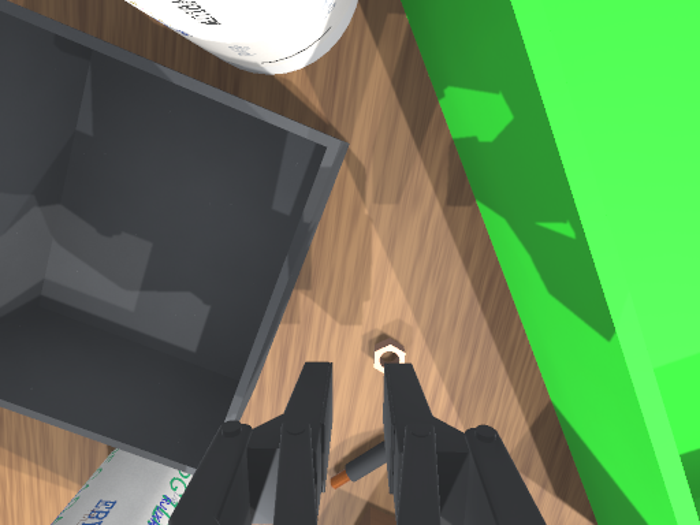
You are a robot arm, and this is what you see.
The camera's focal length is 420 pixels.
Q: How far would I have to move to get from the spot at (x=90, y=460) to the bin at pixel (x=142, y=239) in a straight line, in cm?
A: 11.9 centimeters
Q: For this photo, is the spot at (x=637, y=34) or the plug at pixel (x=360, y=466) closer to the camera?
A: The spot at (x=637, y=34)
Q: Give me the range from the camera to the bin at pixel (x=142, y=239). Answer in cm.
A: 17.1 centimeters
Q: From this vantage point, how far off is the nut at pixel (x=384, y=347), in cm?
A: 17.5 centimeters
